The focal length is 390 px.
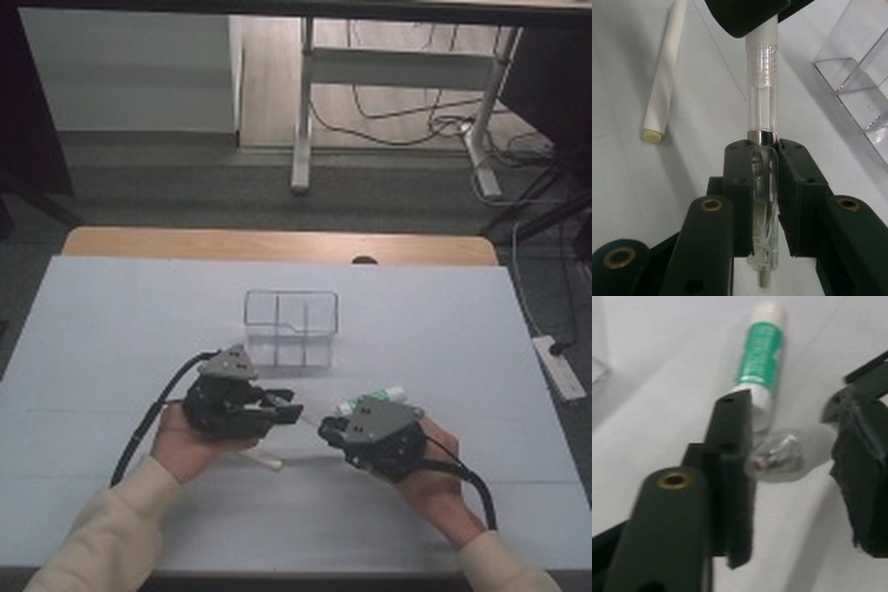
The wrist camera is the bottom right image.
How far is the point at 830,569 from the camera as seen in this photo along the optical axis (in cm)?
18.1

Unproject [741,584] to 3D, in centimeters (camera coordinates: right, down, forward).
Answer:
(0.1, 6.3, 17.0)

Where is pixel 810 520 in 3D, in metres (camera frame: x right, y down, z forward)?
(0.037, 0.039, 0.195)

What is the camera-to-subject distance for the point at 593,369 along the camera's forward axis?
8.64 inches

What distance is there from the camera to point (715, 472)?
0.085m

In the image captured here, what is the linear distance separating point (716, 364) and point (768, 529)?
4.59 inches

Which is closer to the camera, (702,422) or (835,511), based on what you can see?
(835,511)

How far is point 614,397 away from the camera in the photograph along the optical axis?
222 millimetres

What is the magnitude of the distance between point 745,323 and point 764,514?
15.3 cm

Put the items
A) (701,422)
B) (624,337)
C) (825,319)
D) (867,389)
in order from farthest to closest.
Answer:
1. (825,319)
2. (624,337)
3. (701,422)
4. (867,389)

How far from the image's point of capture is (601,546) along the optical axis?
76 mm

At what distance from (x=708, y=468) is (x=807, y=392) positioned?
177 millimetres

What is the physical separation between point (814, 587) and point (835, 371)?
0.155 meters

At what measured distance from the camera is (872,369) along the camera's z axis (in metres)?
0.150

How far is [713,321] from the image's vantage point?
0.278 metres

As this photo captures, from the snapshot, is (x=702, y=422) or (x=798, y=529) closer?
(x=798, y=529)

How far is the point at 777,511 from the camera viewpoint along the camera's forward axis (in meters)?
0.195

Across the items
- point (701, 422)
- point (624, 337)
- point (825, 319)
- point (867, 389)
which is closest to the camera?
point (867, 389)

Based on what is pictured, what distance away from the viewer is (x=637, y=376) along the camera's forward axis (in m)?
0.234

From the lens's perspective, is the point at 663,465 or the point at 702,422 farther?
the point at 702,422

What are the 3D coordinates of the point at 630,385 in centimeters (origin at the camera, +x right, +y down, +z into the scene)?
(-6.3, -3.4, 23.0)

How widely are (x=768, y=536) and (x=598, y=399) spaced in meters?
0.120
